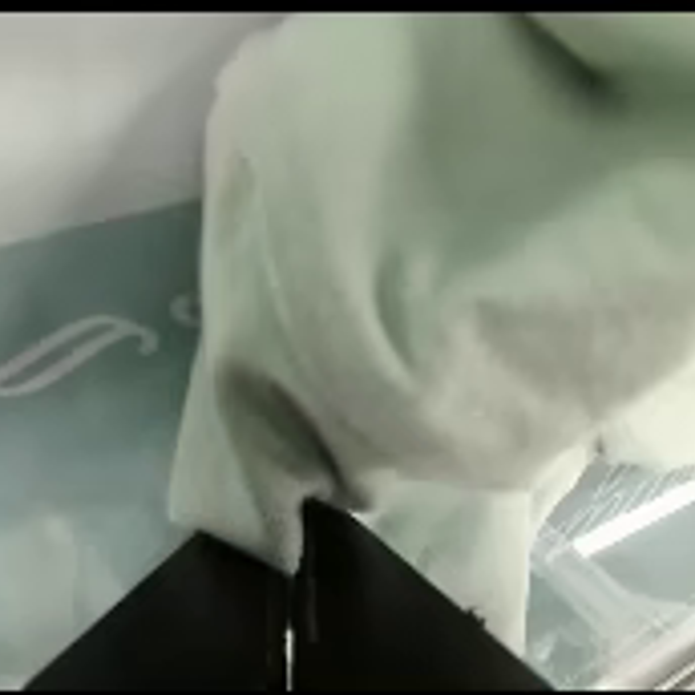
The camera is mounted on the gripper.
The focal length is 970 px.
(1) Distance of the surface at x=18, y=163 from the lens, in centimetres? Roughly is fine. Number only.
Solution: 11
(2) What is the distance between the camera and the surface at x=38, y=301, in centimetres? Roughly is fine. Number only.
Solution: 12
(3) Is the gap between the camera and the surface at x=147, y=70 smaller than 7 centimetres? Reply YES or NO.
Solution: NO
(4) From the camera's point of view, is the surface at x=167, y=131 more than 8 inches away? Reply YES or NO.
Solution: NO
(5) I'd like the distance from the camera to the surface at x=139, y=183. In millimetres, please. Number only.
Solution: 124
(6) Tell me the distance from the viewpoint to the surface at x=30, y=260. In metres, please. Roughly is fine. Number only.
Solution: 0.12
